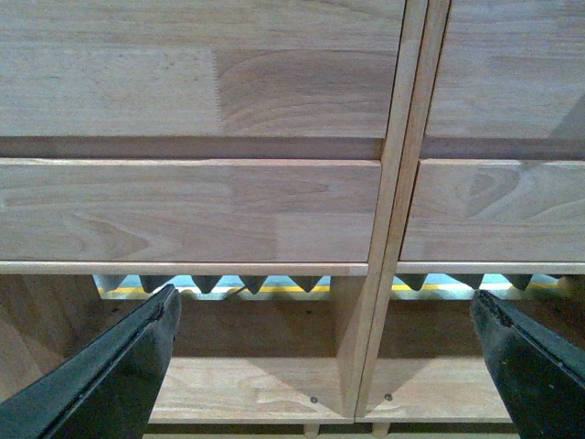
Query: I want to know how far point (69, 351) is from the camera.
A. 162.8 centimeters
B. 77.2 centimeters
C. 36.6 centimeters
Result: B
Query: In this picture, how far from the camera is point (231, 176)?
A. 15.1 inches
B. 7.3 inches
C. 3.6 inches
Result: A
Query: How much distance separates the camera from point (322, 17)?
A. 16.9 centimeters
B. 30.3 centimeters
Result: B
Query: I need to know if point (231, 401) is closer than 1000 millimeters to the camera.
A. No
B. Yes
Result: B
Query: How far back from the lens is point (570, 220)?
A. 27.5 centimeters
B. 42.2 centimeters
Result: B
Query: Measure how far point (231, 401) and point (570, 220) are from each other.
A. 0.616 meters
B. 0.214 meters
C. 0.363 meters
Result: A
